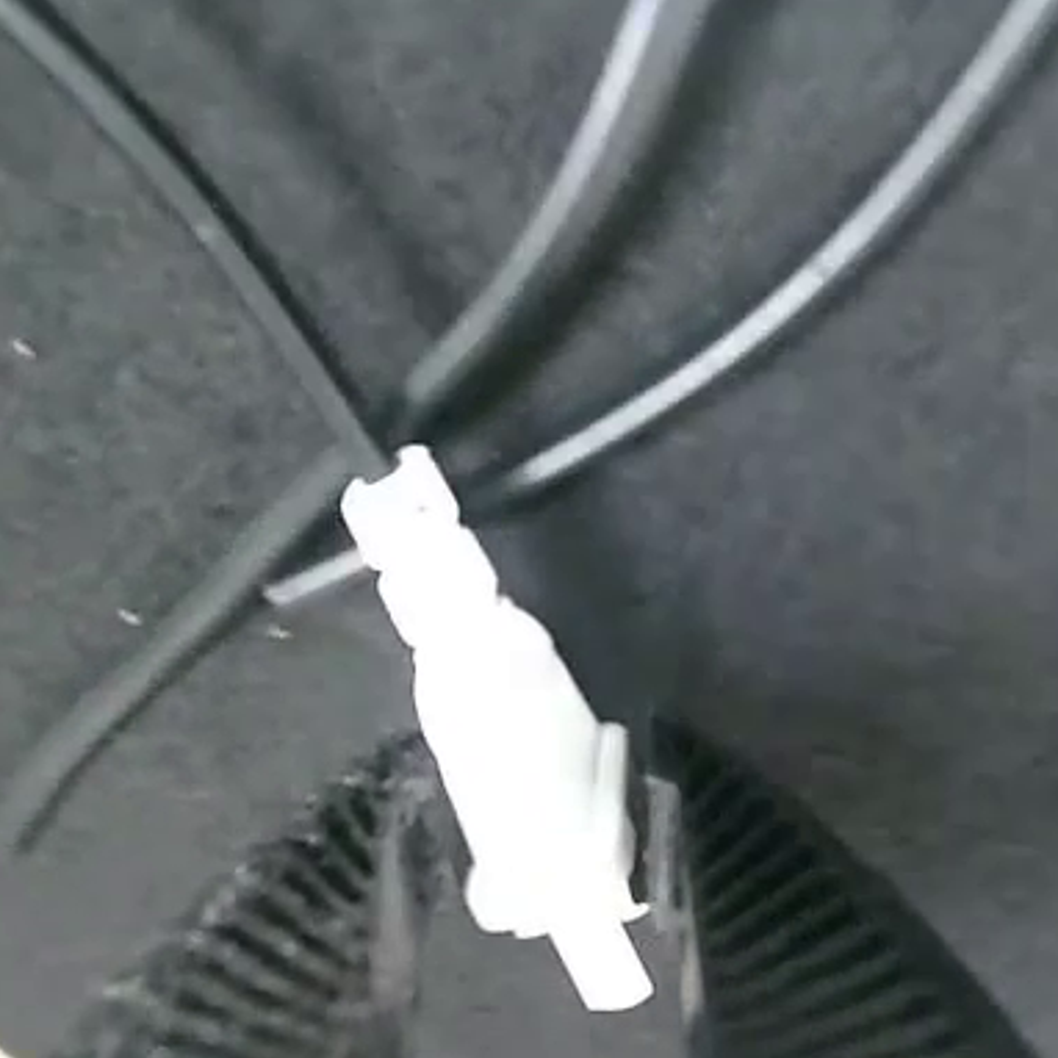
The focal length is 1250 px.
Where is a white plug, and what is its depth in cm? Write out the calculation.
Position in the image: (533, 771)
Endpoints: (428, 451), (609, 1010)
Apparent size = √((609 - 428)² + (1010 - 451)²) = 588 px
Physical size ≈ 5.7 cm
Depth = focal length × physical size / apparent size = 1250 × 5.7 / 588 = 12.1 cm
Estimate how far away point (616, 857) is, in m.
0.116
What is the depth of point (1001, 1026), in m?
0.089
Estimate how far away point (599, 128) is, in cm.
9.6
